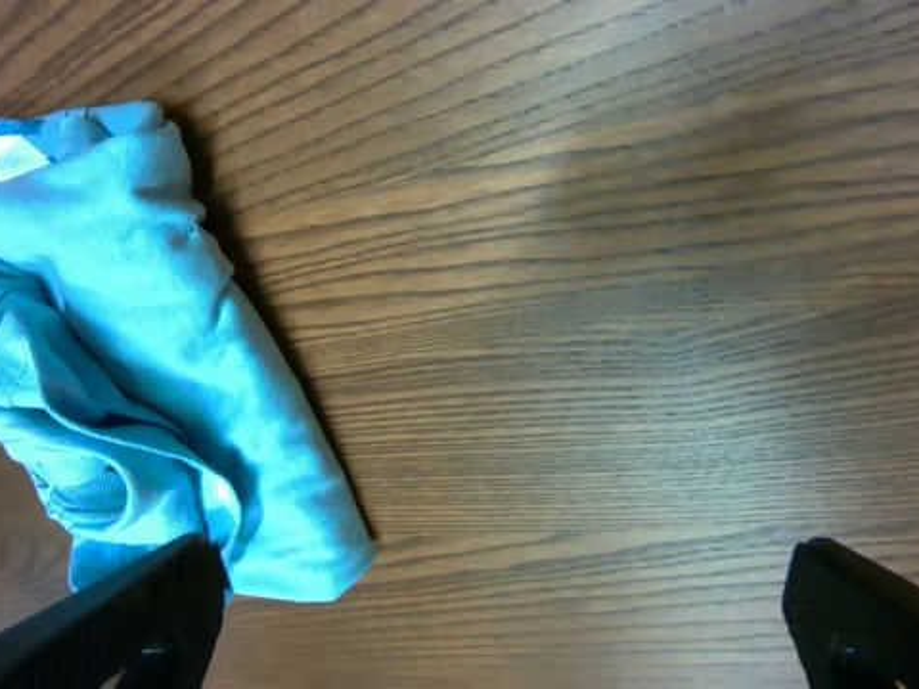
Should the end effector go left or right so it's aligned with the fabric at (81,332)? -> left
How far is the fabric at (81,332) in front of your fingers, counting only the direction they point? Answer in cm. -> 15 centimeters
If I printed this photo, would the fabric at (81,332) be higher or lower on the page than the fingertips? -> higher
